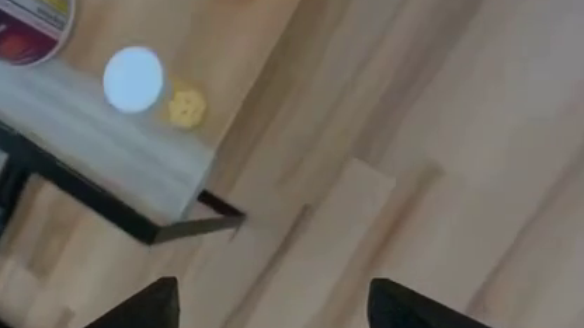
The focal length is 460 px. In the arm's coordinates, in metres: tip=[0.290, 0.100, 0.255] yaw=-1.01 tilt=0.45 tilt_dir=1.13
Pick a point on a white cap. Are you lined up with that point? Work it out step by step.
White cap: pixel (134, 70)
Spot straight below the gripper: (335, 255)
Error right in the image ≈ -0.065 m
Error up in the image ≈ 0.081 m
Image right, in the arm's axes = (cos(yaw), sin(yaw)) = (cos(-1.01), sin(-1.01)) = (0.532, -0.847)
Image up, in the arm's axes = (-sin(yaw), cos(yaw)) = (0.847, 0.532)
Move = error right · image right + error up · image up = -0.065 · (0.532, -0.847) + 0.081 · (0.847, 0.532) = (0.034, 0.098) m
Goal = tip + move = (0.290, 0.100) + (0.034, 0.098) = (0.324, 0.198) m
Distance to move = √(0.034² + 0.098²) = 0.104 m
Lined up (within 0.02 m)? 0.104 ≥ 0.02, so no
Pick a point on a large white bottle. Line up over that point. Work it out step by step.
Large white bottle: pixel (0, 10)
Spot straight below the gripper: (335, 255)
Error right in the image ≈ -0.137 m
Error up in the image ≈ 0.119 m
Image right, in the arm's axes = (cos(yaw), sin(yaw)) = (cos(-1.01), sin(-1.01)) = (0.532, -0.847)
Image up, in the arm's axes = (-sin(yaw), cos(yaw)) = (0.847, 0.532)
Move = error right · image right + error up · image up = -0.137 · (0.532, -0.847) + 0.119 · (0.847, 0.532) = (0.028, 0.179) m
Goal = tip + move = (0.290, 0.100) + (0.028, 0.179) = (0.318, 0.279) m
Distance to move = √(0.028² + 0.179²) = 0.181 m
Lined up already (within 0.02 m)? 0.181 ≥ 0.02, so no
